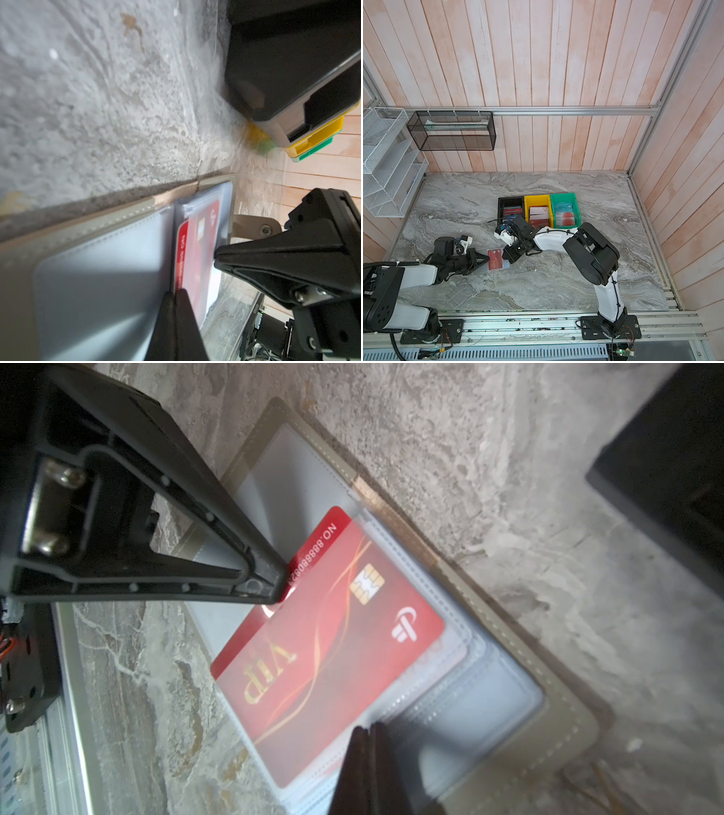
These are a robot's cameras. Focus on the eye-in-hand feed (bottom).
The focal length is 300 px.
Calculate the distance from the red card @ [327, 643] to the spot at [290, 629]. Give it in cm.
Answer: 1.6 cm
Between the red card @ [327, 643] and the card holder @ [569, 716], what's closest to the camera?
A) the card holder B) the red card
Answer: A
Distance of the spot at [445, 526] from the lens?
A) 9.9 cm B) 4.2 cm C) 6.5 cm D) 2.8 cm
Answer: A
what depth is the spot at [539, 599] at
A) 5.3 cm B) 8.6 cm
Answer: B
Tell me the distance between the spot at [445, 526] and the card holder @ [569, 716].
A) 6.1 cm B) 4.0 cm
Answer: A
ok so the spot at [628, 481] and the spot at [638, 583], which one is further away from the camera in this shot
A) the spot at [638, 583] B) the spot at [628, 481]
Answer: A
Of the spot at [290, 629] and the spot at [432, 615], which sits deeper in the scene?
A) the spot at [432, 615] B) the spot at [290, 629]
Answer: B
